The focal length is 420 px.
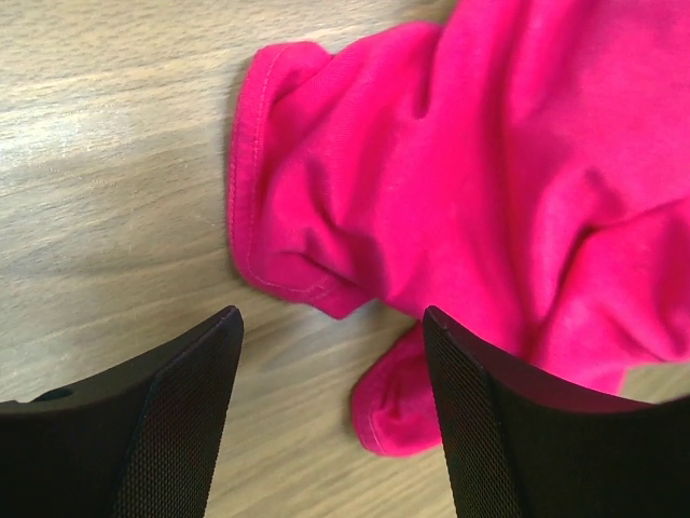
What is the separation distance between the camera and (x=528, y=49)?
15.0 cm

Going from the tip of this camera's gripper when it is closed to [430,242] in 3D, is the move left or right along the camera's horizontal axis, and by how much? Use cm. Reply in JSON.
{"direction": "right", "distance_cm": 3.8}

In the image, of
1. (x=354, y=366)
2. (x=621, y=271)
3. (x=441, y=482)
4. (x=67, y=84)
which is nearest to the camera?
(x=67, y=84)

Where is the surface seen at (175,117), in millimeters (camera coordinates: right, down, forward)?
(-61, -52, 149)

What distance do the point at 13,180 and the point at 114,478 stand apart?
4.34 inches

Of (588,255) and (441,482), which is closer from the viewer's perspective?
(588,255)

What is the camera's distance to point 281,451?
0.191 meters

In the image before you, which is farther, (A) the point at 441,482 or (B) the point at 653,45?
(A) the point at 441,482

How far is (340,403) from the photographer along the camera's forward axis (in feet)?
0.655

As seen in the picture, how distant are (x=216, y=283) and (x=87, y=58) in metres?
0.086

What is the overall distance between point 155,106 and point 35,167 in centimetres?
4.3

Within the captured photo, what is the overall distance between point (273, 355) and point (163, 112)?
0.339 feet

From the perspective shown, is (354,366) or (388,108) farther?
(354,366)

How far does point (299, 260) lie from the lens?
0.164 m

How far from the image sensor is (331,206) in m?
0.150

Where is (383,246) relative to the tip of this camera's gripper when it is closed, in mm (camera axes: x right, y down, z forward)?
(19, -25, 5)

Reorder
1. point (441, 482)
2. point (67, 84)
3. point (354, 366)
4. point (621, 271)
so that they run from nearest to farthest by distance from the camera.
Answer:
point (67, 84), point (621, 271), point (354, 366), point (441, 482)

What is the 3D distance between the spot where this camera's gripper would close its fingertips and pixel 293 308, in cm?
3.6

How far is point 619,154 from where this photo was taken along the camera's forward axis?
13.5 cm

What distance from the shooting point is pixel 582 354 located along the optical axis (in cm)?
15.4

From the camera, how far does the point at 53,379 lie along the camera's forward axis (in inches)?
5.78

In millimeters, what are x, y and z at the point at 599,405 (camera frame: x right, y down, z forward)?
(39, 22, 65)

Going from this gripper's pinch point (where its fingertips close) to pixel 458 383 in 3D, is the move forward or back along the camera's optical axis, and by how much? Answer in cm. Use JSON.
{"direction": "back", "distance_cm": 4.6}

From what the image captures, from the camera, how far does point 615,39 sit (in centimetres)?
14.1

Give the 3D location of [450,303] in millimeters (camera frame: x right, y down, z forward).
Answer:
(39, 15, 162)

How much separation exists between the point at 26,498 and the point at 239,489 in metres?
0.147

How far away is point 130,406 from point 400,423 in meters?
0.146
